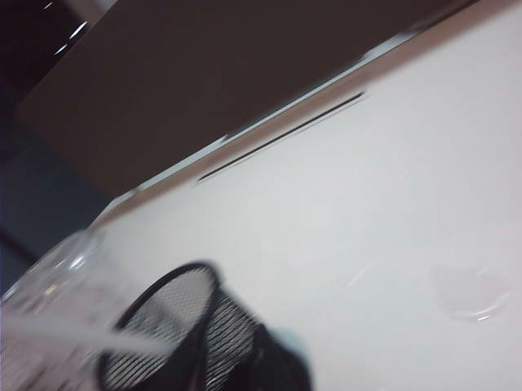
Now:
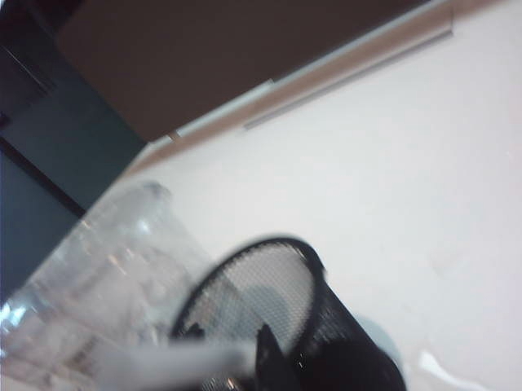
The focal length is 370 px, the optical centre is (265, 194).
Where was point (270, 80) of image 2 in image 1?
[225, 136]
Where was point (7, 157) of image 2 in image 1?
out of view
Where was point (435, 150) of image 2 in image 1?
[344, 190]
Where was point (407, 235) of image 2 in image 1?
[318, 260]
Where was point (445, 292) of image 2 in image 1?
[341, 303]
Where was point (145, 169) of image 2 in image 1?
[106, 223]
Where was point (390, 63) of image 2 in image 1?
[318, 119]
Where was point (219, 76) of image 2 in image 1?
[176, 135]
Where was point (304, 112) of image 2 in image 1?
[249, 163]
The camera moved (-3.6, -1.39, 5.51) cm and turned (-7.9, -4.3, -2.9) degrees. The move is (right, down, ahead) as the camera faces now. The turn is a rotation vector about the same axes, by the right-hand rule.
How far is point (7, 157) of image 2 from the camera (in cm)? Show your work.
Match in image 1: out of view, so can't triangulate
Depth ≈ 267.2 cm
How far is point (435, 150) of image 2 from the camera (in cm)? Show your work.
Match in image 1: (344, 190)
Lens distortion: small
With the camera's turn undone = (344, 190) rotated by (7.9, 4.3, 2.9) degrees = (376, 143)
Shift in x = 376 - 435 = -59 px
Pixels from centre = 376 - 265 = 111 px
Depth = (focal length * move right - pixels from centre * move ahead) / shift = (370 * (-3.6) - 111 * 5.51) / (-59) = (-1332 - 611.61) / (-59) = -1943.61 / (-59) = 32.9 cm
